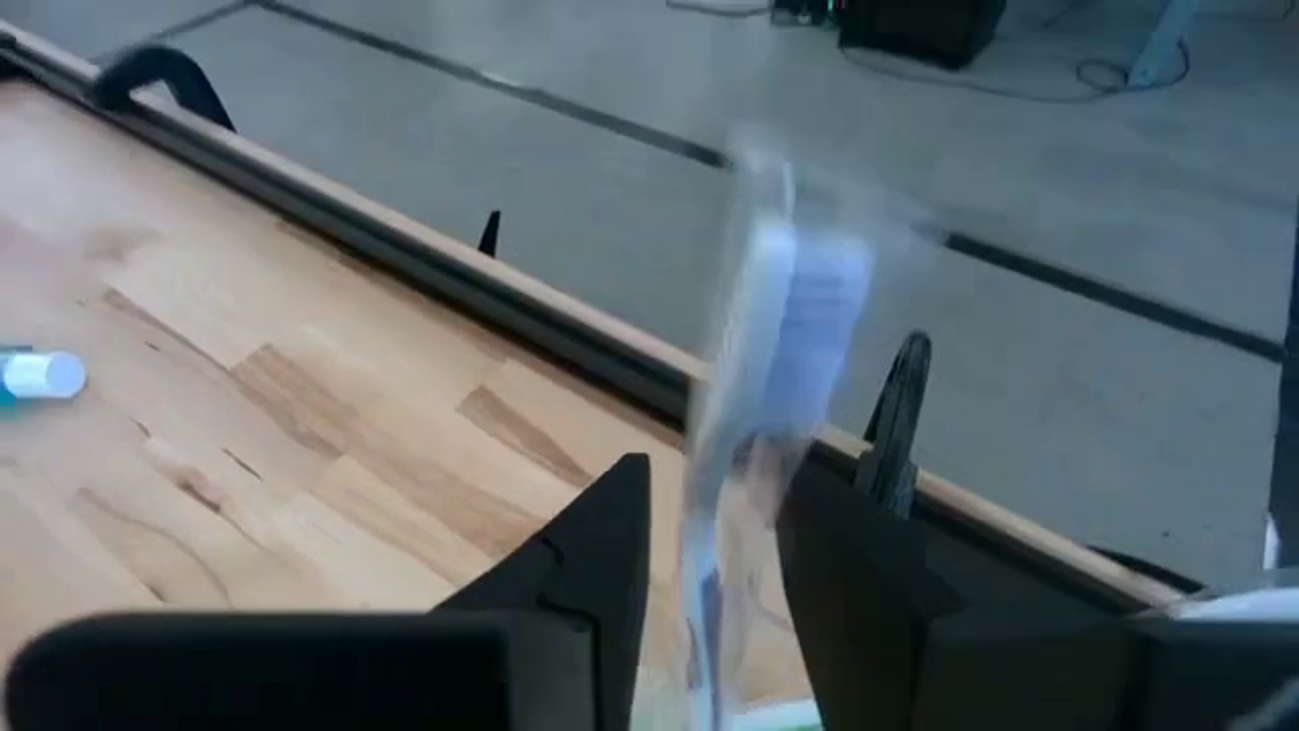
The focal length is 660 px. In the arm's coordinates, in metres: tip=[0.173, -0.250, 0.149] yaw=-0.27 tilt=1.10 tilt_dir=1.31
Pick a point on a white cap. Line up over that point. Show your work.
White cap: pixel (43, 374)
Spot straight below the gripper: (713, 481)
Offset right in the picture ≈ -0.305 m
Offset up in the picture ≈ 0.148 m
Picture right, in the arm's axes = (cos(yaw), sin(yaw)) = (cos(-0.27), sin(-0.27)) = (0.964, -0.267)
Picture up, in the arm's axes = (-sin(yaw), cos(yaw)) = (0.267, 0.964)
Move = offset right * picture right + offset up * picture up = -0.305 * (0.964, -0.267) + 0.148 * (0.267, 0.964) = (-0.255, 0.224) m
Goal = tip + move = (0.173, -0.250) + (-0.255, 0.224) = (-0.082, -0.026) m
Distance to move = sqrt((-0.255)^2 + 0.224^2) = 0.339 m
Already lined up (within 0.02 m)? 0.339 >= 0.02, so no
